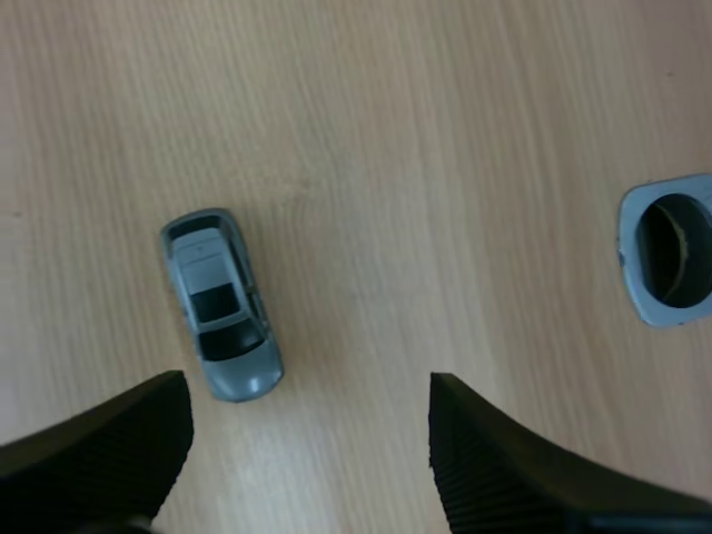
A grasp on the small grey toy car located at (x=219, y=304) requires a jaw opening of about 2.4 centimetres.
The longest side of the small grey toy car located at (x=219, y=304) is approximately 6.7 centimetres.
